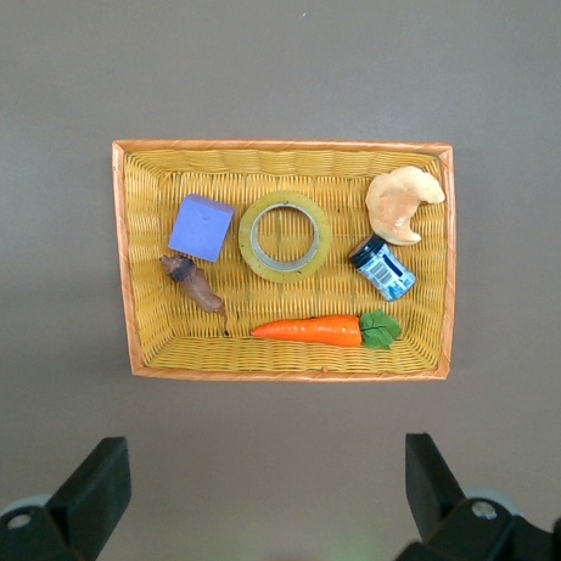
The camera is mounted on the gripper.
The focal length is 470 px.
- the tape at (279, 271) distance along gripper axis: 42.3cm
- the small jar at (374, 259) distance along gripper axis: 41.9cm
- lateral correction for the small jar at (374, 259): Right
